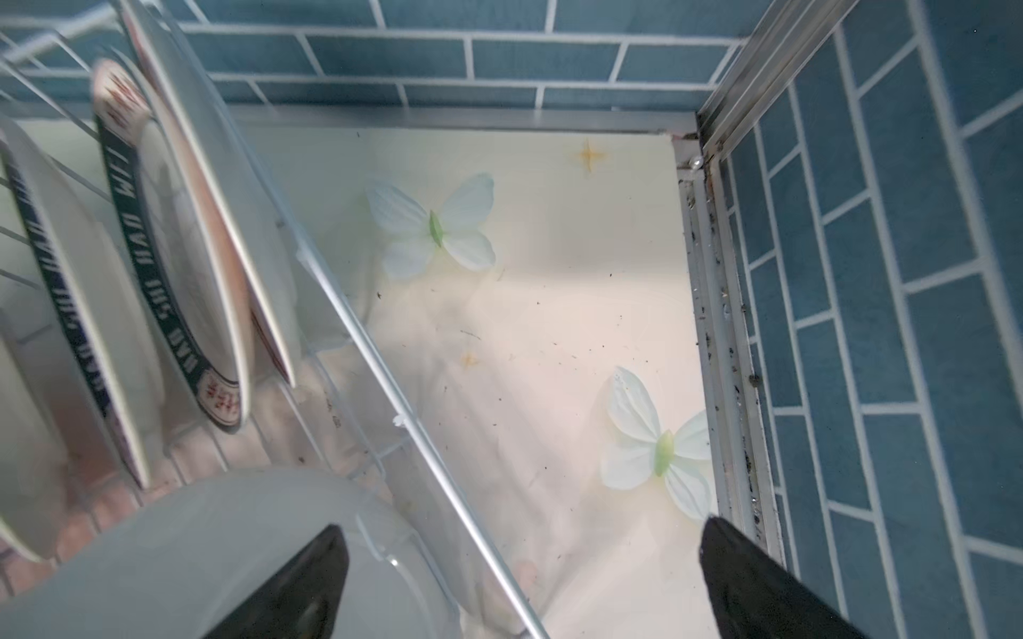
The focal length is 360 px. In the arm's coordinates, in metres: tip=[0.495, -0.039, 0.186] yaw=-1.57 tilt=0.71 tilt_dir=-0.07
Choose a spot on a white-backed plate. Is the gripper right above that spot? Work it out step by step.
White-backed plate: at (246, 207)
Spot straight below the gripper: (503, 470)
Offset right in the picture ≈ -0.101 m
Offset up in the picture ≈ 0.103 m
Picture right, in the arm's axes = (cos(yaw), sin(yaw)) = (cos(-1.57), sin(-1.57)) = (0.001, -1.000)
Picture up, in the arm's axes = (-sin(yaw), cos(yaw)) = (1.000, 0.001)
Move = offset right × picture right + offset up × picture up = -0.101 × (0.001, -1.000) + 0.103 × (1.000, 0.001) = (0.103, 0.101) m
Target = tip + move = (0.495, -0.039) + (0.103, 0.101) = (0.598, 0.062) m
Length of the move = √(0.103² + 0.101²) = 0.144 m
Lined up (within 0.02 m)? 0.144 ≥ 0.02, so no
